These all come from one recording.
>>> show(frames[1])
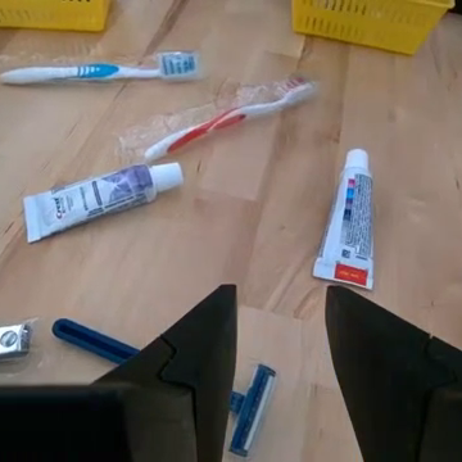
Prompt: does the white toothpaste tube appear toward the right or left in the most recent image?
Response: left

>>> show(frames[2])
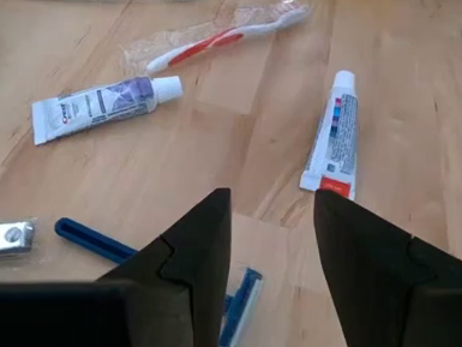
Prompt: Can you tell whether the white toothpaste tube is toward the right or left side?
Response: left

